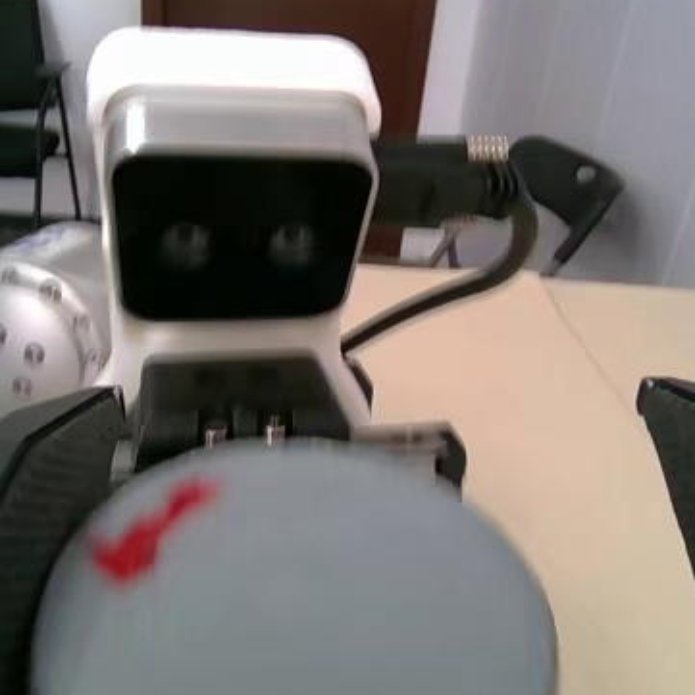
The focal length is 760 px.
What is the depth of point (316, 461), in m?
0.086
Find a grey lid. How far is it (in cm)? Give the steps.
Position in the image: (324, 638)
Endpoints: (37, 626), (551, 626)
Size in pixels = 551 - 37 = 514 px
Physical size: about 5.0 cm
Depth = focal length * physical size / size in pixels = 760 * 5.0 / 514 = 7.4 cm
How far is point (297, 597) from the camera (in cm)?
7.1
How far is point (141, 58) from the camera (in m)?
0.119
